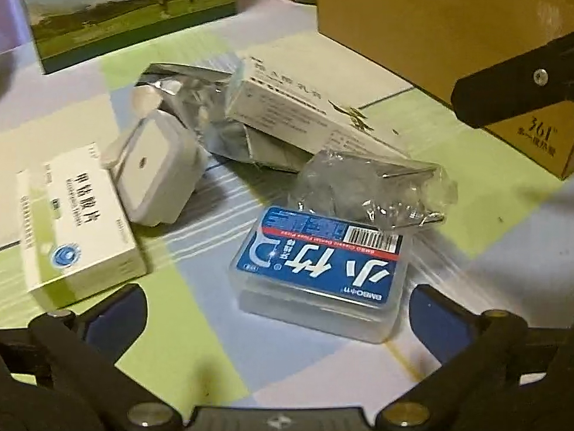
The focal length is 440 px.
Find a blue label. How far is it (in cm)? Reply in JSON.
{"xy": [331, 256], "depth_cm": 20.4}
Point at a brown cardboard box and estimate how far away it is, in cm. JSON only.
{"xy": [438, 2], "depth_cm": 32.5}
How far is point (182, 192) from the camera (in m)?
0.266
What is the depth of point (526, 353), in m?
0.078
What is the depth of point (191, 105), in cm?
32.2
